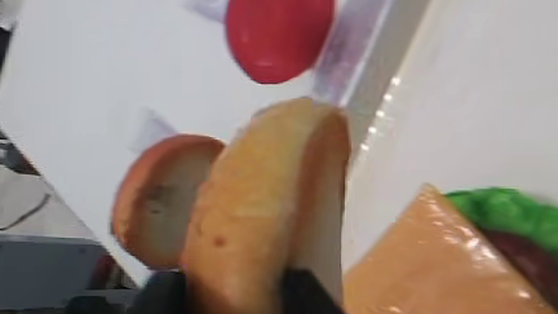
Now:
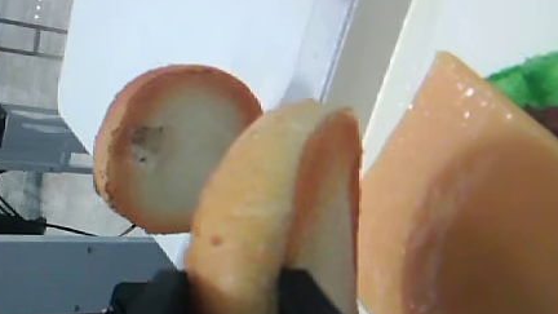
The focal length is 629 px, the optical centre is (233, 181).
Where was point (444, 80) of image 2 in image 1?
[425, 204]
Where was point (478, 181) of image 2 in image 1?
[449, 276]
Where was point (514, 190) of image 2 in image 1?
[473, 286]
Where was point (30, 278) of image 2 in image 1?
out of view
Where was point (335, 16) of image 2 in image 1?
hidden
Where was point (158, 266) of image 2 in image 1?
[62, 264]
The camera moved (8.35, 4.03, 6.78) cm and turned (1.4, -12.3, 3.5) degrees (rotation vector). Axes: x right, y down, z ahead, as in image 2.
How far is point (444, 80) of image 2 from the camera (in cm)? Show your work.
Same point in image 1: (425, 204)
Lens distortion: small
Without the rotation = (425, 204) rotated by (-1.4, 12.3, -3.5) degrees = (588, 205)
Shift in x = 588 - 444 = 144 px
Pixels from centre = 588 - 233 = 355 px
Depth = (focal length * move right - pixels from centre * move ahead) / shift = (629 * 8.35 - 355 * 6.78) / 144 = (5252.15 - 2406.9) / 144 = 2845.25 / 144 = 19.8 cm
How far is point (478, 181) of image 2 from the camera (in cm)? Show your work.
Same point in image 1: (449, 276)
Lens distortion: small
Without the rotation = (449, 276) rotated by (-1.4, 12.3, -3.5) degrees = (623, 284)
Shift in x = 623 - 478 = 145 px
Pixels from centre = 623 - 233 = 390 px
Depth = (focal length * move right - pixels from centre * move ahead) / shift = (629 * 8.35 - 390 * 6.78) / 145 = (5252.15 - 2644.2) / 145 = 2607.95 / 145 = 18.0 cm
